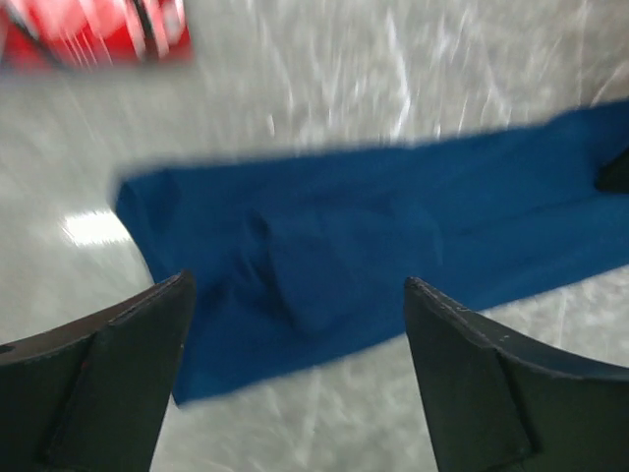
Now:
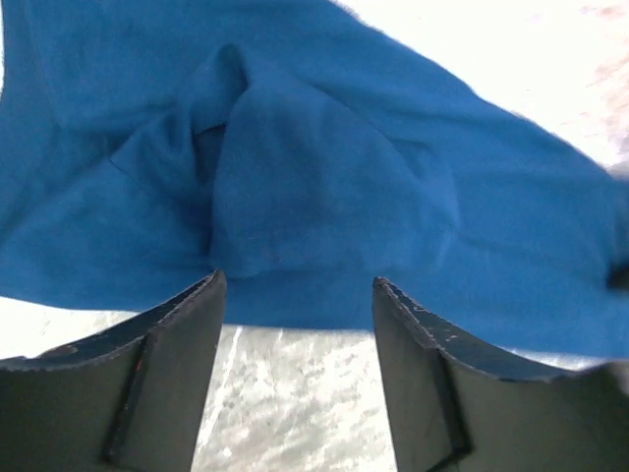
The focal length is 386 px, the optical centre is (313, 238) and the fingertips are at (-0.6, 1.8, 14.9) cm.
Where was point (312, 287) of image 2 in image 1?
[360, 321]
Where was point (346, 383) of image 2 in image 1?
[404, 411]
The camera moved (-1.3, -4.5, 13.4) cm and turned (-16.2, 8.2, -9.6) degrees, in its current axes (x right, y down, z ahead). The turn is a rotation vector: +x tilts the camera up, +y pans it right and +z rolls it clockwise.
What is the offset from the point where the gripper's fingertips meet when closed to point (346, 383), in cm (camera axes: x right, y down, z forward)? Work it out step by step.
Same point in image 1: (404, 411)
Lens distortion: small
With the camera's turn undone = (404, 411) rotated by (16.2, -8.2, 9.6) degrees = (324, 297)
Disparity in y = 297 - 383 = -86 px
Pixels from centre = 297 - 238 = 59 px
Depth = (focal length * move down - pixels from centre * move ahead) / disparity = (386 * (-4.5) - 59 * 13.4) / (-86) = (-1737 - 790.6) / (-86) = -2527.6 / (-86) = 29.4 cm
Right of the camera = (x - centre x) * depth / focal length = (346 - 313) * 29.4 / 386 = 2.5 cm
Down from the camera = (y - centre y) * depth / focal length = (383 - 238) * 29.4 / 386 = 11.0 cm
From the fingertips = (right, down, depth) - fingertips = (2.5, 11.0, 29.4) - (-0.6, 1.8, 14.9) = (3.1, 9.2, 14.5) cm
Would the fingertips close on that exact spot? no
